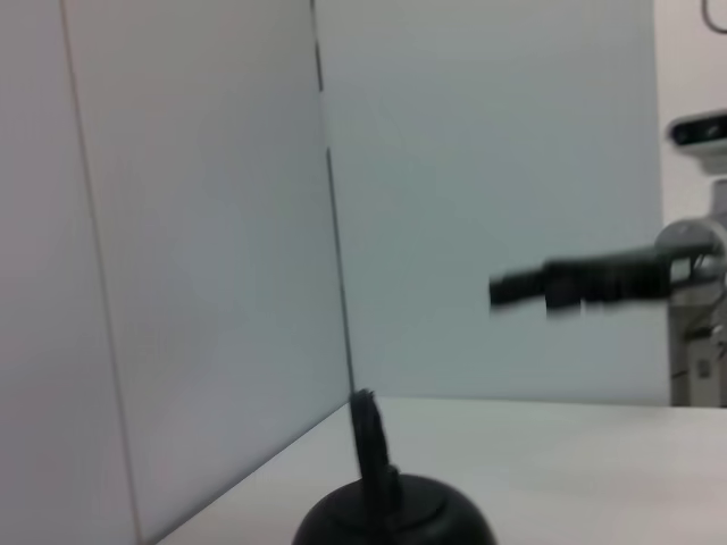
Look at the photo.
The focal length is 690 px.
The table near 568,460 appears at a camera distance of 67.4 centimetres.
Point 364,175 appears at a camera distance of 88.7 centimetres.
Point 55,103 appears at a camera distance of 53.2 centimetres.
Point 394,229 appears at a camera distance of 88.4 centimetres.
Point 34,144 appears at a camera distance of 51.6 centimetres.
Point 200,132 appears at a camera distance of 68.0 centimetres.
